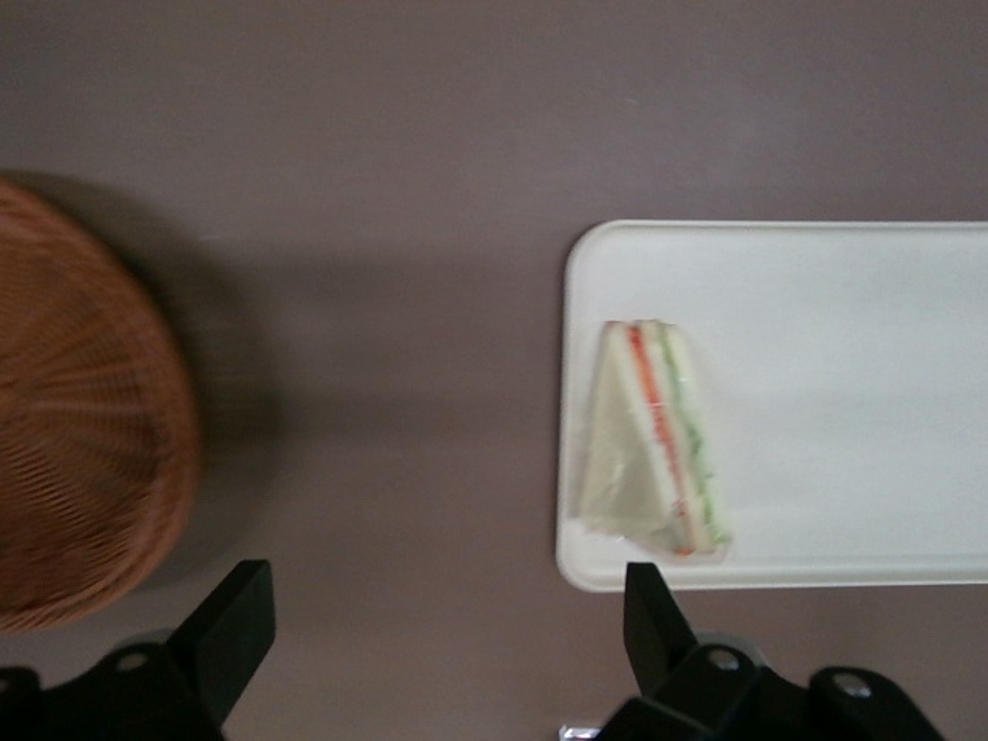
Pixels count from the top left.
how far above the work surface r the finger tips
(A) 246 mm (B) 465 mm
(A) 246 mm

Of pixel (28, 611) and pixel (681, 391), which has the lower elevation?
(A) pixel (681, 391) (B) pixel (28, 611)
(A) pixel (681, 391)

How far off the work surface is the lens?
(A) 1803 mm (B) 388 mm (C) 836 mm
(B) 388 mm

